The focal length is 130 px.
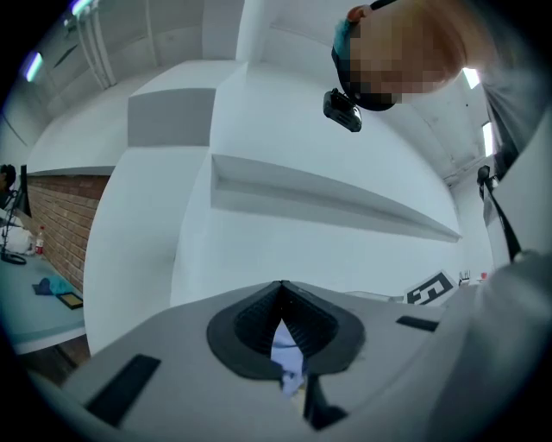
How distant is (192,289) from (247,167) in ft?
1.615

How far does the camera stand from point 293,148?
0.510 meters

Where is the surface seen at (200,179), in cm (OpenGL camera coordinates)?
(-24.3, 13.0, -36.8)

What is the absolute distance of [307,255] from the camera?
555mm

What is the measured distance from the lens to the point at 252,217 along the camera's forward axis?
54.4 centimetres

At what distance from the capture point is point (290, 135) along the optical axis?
529 millimetres

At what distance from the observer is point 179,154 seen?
1.159 ft

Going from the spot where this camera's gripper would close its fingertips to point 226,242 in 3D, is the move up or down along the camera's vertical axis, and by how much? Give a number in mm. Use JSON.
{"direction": "down", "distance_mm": 33}

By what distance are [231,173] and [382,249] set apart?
0.962m

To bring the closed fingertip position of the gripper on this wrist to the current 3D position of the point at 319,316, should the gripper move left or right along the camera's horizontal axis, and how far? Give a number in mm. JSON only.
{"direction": "right", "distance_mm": 17}

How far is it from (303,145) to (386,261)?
850 mm

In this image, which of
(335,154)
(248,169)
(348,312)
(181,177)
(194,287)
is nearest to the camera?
(348,312)

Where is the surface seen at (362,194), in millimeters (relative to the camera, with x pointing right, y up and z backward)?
(447, 134, -606)

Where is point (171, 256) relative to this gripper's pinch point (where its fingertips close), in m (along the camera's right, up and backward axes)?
(-0.271, -0.038, -0.154)

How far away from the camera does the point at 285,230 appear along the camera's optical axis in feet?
1.848

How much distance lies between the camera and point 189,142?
0.363 m

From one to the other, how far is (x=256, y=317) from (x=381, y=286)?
89.6cm

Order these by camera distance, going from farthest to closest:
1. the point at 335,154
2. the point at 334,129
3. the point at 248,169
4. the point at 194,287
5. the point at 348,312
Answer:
the point at 334,129 > the point at 335,154 > the point at 248,169 > the point at 194,287 > the point at 348,312

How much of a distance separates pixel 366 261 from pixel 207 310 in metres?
0.806

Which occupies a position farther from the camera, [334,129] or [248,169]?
[334,129]

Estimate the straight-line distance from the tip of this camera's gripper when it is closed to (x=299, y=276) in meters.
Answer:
0.454

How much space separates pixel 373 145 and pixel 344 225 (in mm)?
672

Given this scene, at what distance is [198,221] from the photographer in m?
0.402

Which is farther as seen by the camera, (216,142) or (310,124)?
(310,124)

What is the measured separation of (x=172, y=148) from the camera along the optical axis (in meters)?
0.353

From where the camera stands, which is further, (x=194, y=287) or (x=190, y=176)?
(x=194, y=287)

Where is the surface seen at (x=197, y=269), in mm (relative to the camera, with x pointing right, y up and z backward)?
(-290, -182, -417)
